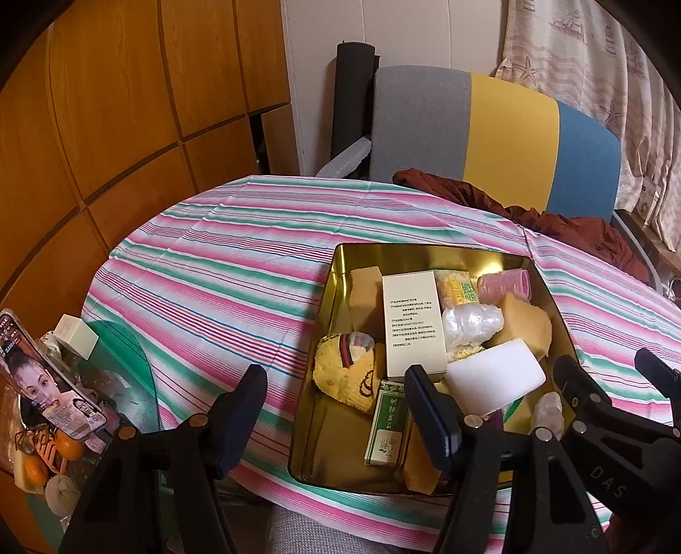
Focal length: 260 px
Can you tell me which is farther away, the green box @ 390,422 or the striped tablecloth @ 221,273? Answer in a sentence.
For the green box @ 390,422 versus the striped tablecloth @ 221,273, the deeper object is the striped tablecloth.
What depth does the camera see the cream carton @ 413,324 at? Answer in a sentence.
From the viewpoint of this photo, the cream carton @ 413,324 is 21.5cm away.
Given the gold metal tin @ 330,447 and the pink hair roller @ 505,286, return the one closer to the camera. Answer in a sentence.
Measured from the camera, the closer of the gold metal tin @ 330,447 and the pink hair roller @ 505,286 is the gold metal tin.
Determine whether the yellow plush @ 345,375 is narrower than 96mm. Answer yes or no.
yes
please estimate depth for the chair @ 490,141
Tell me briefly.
The chair @ 490,141 is at a depth of 71.2cm.
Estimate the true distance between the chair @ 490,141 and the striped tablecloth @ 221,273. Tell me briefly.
Straight-line distance, the chair @ 490,141 to the striped tablecloth @ 221,273: 98.1cm.
